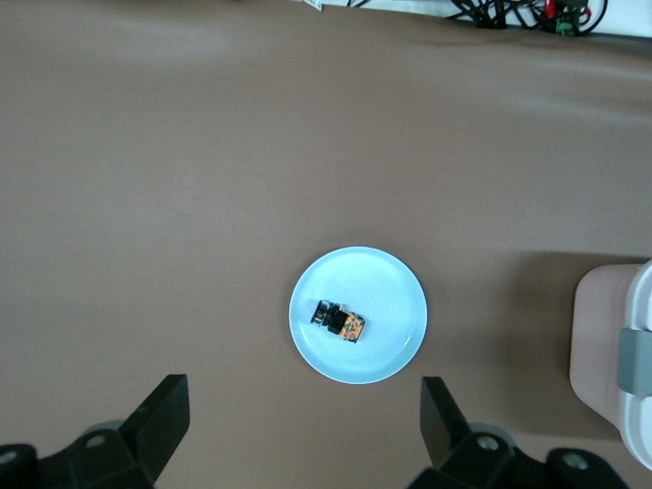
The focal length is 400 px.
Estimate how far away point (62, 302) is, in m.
0.549
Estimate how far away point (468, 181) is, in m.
0.549
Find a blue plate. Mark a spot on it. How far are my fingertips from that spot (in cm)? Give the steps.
Where the fingertips would meet: pixel (304, 398), depth ≈ 16.4 cm
Blue plate: pixel (368, 280), depth ≈ 54.6 cm
Ahead = object depth − fingertip depth = 54.6 − 16.4 = 38.2 cm
Right of the fingertips ≈ 6.4 cm
Down from the fingertips ≈ -1.8 cm
Total distance = √(ahead² + right² + down²) = √(38.2² + 6.4² + (-1.8)²) = 38.8 cm
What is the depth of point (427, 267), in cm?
55.0
